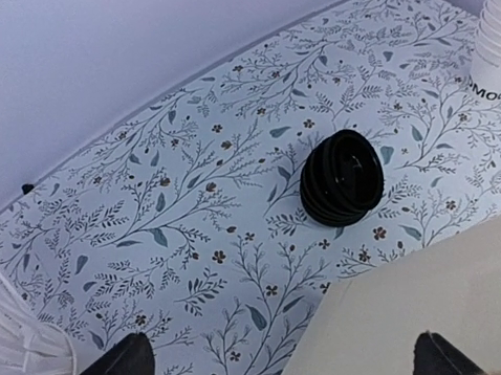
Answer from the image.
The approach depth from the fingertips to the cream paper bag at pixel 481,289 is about 67 mm.
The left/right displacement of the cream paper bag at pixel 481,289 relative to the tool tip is 112 mm right.
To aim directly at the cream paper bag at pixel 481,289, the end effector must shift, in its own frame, down.
